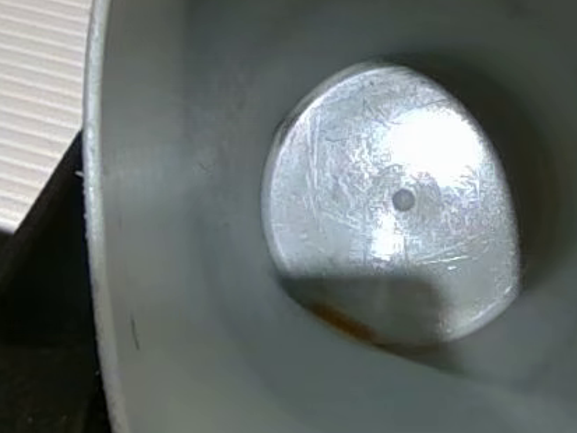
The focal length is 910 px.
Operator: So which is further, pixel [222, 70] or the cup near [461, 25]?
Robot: My answer is the cup near [461, 25].
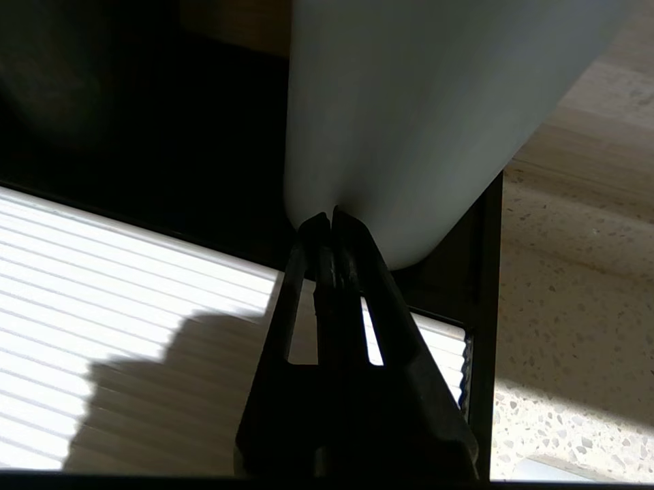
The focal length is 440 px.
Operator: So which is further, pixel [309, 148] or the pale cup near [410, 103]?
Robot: My answer is pixel [309, 148].
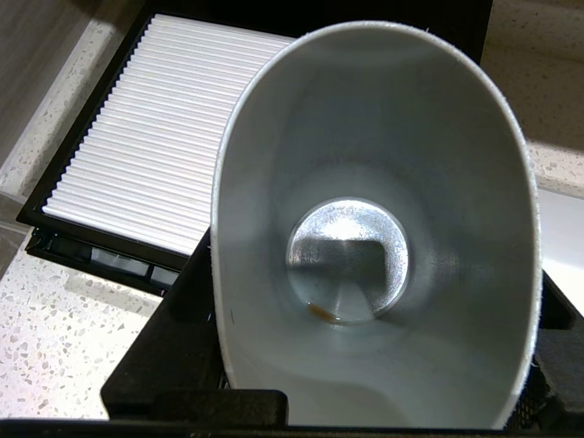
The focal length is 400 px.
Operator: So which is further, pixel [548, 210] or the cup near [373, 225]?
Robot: My answer is pixel [548, 210].
